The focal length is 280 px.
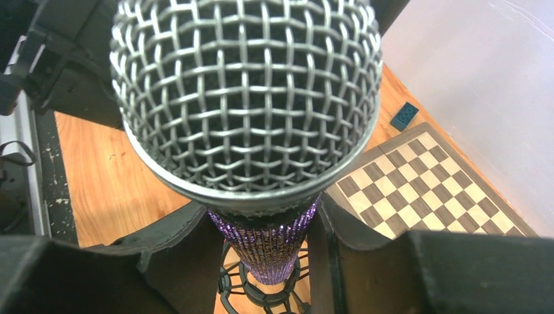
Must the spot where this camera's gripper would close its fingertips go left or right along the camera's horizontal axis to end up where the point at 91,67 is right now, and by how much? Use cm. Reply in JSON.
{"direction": "left", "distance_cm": 11.2}

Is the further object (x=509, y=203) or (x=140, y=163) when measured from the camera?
(x=509, y=203)

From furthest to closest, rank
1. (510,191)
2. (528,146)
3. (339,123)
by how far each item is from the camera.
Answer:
(510,191) → (528,146) → (339,123)

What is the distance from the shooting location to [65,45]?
165mm

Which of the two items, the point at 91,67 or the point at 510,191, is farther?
the point at 510,191

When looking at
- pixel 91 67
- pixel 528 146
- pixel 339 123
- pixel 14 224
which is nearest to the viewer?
pixel 339 123

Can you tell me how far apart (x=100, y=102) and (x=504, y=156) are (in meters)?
0.636

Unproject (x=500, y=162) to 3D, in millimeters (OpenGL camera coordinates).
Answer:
(428, -13, -525)

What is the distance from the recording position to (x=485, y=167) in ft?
1.806

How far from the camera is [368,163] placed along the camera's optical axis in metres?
0.504

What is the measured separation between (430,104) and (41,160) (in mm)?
757

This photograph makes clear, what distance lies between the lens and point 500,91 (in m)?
0.486

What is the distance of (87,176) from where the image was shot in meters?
0.444

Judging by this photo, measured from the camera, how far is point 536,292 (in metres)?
0.032

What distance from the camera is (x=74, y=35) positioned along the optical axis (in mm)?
165

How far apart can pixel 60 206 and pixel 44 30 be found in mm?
365

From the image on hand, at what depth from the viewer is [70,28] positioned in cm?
16.2

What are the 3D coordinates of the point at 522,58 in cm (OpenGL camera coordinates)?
(39.7, 15.5, -44.5)

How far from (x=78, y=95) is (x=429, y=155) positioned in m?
0.555

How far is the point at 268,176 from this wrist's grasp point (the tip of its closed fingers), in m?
0.089

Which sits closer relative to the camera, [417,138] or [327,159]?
[327,159]

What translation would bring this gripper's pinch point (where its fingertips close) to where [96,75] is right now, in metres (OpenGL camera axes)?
(-0.115, 0.072, -0.039)

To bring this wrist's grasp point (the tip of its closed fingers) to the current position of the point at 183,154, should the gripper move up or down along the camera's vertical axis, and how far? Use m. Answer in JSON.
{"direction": "up", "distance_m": 0.018}

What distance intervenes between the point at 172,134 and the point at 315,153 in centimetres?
3.0

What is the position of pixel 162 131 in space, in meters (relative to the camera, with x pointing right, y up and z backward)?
(-0.023, 0.005, -0.058)

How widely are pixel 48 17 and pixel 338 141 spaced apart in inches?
7.23

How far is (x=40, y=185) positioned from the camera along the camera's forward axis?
0.435 metres
